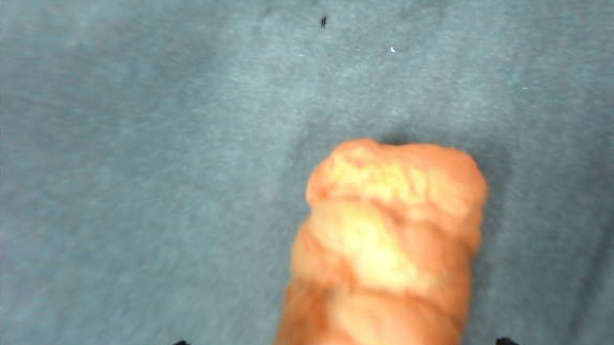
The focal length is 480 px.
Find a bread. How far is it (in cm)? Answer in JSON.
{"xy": [376, 315], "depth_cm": 13.4}
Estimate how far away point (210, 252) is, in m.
0.181
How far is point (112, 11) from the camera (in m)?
0.205
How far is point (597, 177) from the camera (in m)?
0.170
